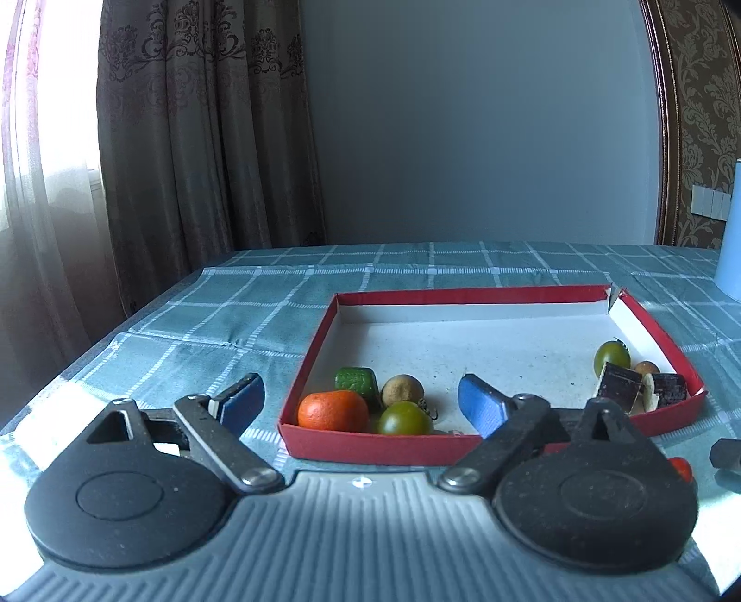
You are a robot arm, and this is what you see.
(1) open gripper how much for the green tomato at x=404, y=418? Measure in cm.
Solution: 3
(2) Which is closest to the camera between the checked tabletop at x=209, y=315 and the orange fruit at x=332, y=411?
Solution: orange fruit
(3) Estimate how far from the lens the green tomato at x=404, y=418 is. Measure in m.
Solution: 0.20
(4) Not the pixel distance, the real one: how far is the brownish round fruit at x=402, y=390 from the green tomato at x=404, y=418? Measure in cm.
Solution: 3
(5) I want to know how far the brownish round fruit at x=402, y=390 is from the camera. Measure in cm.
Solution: 23
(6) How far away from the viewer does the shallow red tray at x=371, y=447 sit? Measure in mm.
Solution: 190
